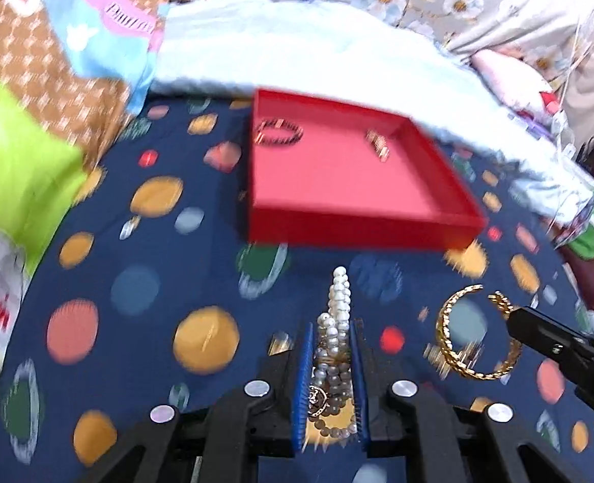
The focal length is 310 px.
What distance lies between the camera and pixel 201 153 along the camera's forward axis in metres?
0.34

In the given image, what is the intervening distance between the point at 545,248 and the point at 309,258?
40.0 cm

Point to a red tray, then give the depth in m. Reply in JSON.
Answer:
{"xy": [360, 221], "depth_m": 0.261}

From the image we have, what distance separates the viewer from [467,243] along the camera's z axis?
307mm

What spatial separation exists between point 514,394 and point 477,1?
134.5cm

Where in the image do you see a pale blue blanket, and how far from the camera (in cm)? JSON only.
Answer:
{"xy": [309, 53], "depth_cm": 58.0}

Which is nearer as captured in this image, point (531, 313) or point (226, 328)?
point (531, 313)

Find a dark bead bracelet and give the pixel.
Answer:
[278,133]

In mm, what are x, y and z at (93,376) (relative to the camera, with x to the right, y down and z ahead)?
(-143, 90, 167)

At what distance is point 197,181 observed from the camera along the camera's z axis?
312mm

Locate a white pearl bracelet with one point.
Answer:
(340, 296)

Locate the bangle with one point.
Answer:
(457, 339)

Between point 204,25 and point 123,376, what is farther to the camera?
point 204,25

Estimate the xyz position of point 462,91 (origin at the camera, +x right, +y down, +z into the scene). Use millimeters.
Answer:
(482, -454, 765)

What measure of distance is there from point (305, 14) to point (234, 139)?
82.0 cm

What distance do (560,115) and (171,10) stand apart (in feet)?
3.64

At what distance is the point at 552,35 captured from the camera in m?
0.74

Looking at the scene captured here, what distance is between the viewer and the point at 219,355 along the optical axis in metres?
0.20

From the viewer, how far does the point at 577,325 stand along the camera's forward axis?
0.951ft

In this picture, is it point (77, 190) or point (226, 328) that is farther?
point (77, 190)

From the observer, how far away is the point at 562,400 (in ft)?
0.69

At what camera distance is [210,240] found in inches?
10.50
